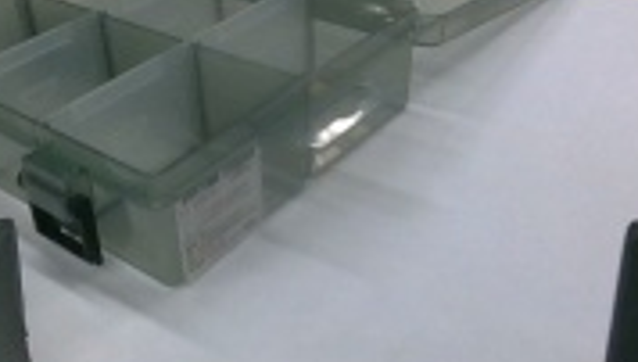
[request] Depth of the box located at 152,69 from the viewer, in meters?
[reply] ~0.245 meters
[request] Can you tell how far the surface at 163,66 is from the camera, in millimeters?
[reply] ~247 millimeters
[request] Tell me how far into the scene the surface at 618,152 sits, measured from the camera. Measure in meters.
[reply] ~0.269 meters
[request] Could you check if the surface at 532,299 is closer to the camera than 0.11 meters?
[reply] No
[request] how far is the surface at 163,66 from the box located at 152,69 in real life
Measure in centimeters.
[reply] ~0.4 centimeters
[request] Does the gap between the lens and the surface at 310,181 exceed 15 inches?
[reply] No
